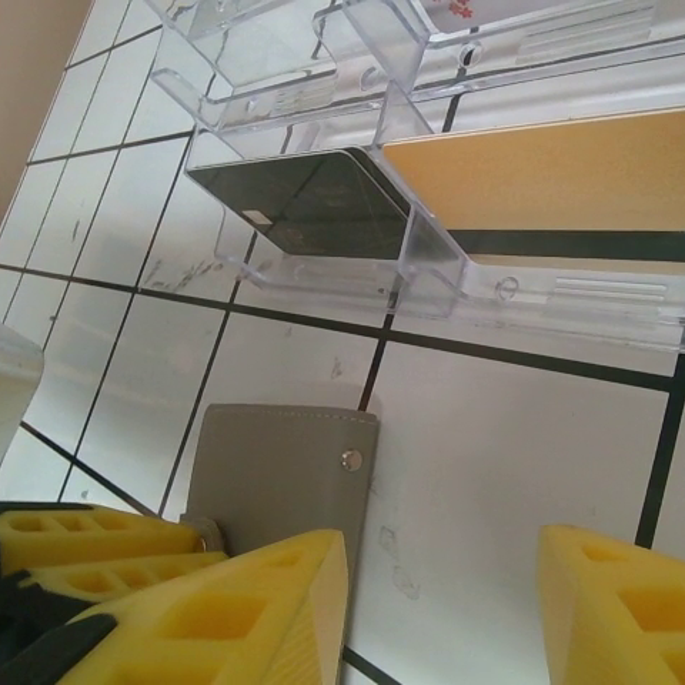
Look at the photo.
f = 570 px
Q1. Keeping the dark card at x=303, y=200 visible while masking the gold card at x=601, y=177, from which side of the image should a card slide in: left or right?
1. right 2. left
A1. 1

Q2. First claim: the dark card at x=303, y=200 is not nearer the camera than the gold card at x=601, y=177. Second claim: the gold card at x=601, y=177 is not nearer the camera than the dark card at x=303, y=200. Which is accurate, the second claim or the first claim?
1. the second claim 2. the first claim
A2. 2

Q3. In a camera frame with z pointing forward, is the z-offset from the dark card at x=303, y=200 to the gold card at x=601, y=177 positive or negative?
1. positive 2. negative
A3. 2

Q4. If someone crossed the dark card at x=303, y=200 over to the gripper's opposite side, would it move right or left as seen by the camera?
1. left 2. right
A4. 2

